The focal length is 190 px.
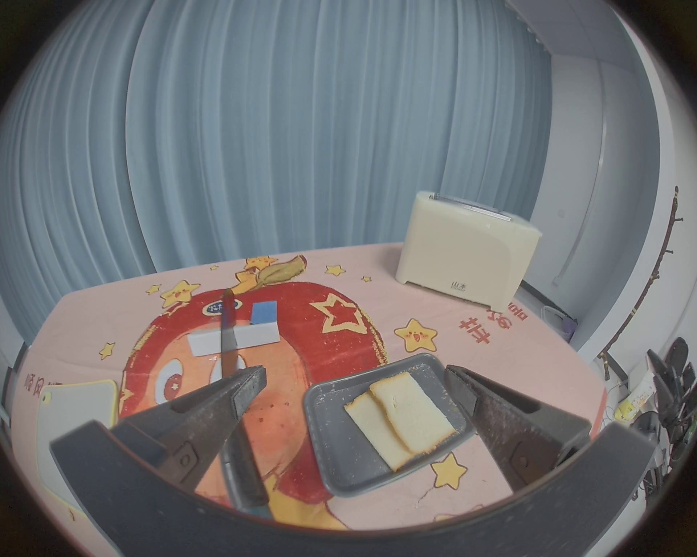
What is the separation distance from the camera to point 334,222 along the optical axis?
0.97 meters

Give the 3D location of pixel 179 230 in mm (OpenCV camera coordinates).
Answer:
(-779, -223, 679)

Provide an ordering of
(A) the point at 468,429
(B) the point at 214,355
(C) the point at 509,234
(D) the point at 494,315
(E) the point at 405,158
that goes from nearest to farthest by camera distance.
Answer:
(A) the point at 468,429 → (B) the point at 214,355 → (C) the point at 509,234 → (D) the point at 494,315 → (E) the point at 405,158

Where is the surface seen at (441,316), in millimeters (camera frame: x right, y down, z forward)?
(151, 62, 284)

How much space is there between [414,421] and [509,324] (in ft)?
0.88

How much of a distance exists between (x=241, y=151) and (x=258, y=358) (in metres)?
0.81

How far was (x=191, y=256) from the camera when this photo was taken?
755mm

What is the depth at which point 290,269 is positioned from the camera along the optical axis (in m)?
0.37

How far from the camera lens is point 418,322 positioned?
0.893ft

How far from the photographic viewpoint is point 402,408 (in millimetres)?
149

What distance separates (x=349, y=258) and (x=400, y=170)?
2.564ft

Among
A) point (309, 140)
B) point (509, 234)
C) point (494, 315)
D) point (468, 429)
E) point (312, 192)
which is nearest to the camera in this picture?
point (468, 429)

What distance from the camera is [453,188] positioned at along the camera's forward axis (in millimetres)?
1080

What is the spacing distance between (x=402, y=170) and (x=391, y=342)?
990 millimetres

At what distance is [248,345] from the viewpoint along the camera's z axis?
211mm

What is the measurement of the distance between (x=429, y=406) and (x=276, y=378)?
16.0 cm

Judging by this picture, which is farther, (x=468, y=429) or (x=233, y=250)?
(x=233, y=250)

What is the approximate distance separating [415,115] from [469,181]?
614mm

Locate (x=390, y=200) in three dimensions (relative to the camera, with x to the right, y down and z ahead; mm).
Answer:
(240, -441, 1005)

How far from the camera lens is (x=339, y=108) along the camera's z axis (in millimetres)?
649

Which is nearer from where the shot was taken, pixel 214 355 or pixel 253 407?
pixel 253 407

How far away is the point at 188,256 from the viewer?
752 mm

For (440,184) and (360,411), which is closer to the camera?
(360,411)
